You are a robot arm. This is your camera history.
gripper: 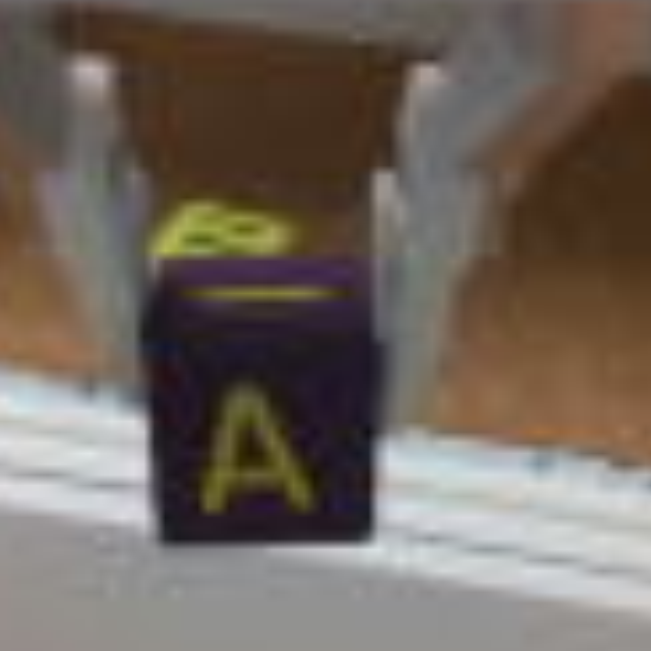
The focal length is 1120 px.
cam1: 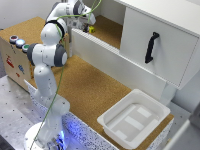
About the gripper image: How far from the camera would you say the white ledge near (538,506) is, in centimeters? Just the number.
30.6

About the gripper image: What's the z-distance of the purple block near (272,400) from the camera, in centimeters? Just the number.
20.3

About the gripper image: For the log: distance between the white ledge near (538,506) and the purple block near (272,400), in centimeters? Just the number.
12.9

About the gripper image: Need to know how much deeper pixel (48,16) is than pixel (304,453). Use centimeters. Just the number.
33.6

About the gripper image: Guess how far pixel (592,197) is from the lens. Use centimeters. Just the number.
44.8

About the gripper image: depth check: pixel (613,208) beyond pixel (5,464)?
yes

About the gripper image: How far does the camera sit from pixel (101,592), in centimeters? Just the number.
30.4

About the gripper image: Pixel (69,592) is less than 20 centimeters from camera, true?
no

